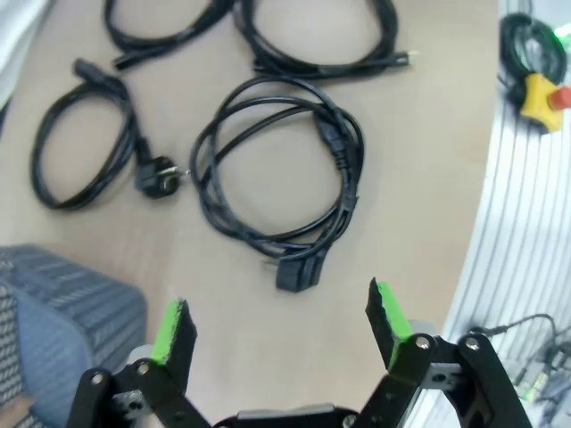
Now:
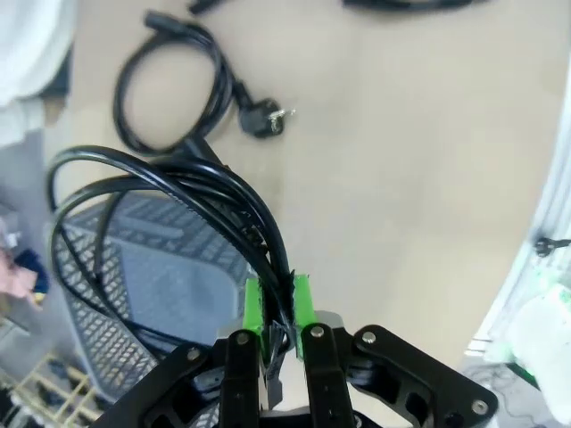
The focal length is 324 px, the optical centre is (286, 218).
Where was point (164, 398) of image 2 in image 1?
on the gripper
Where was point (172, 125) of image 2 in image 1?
[77, 177]
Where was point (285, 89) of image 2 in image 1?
[186, 152]
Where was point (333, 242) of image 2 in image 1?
[223, 323]
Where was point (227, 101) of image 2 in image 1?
[127, 156]
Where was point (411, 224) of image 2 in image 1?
[312, 306]
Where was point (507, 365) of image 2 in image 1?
out of view
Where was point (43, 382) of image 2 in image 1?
out of view
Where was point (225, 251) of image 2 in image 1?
[93, 307]
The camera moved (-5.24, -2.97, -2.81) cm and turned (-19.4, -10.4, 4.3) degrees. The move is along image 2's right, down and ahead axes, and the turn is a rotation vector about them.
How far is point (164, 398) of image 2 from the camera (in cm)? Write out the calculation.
Same point in image 1: it moves with the camera, so can't triangulate
Depth ≈ 7.8 cm
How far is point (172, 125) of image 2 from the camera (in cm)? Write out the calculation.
Same point in image 1: (77, 177)
Lens distortion: too large to triangulate
Depth ≈ 33.9 cm
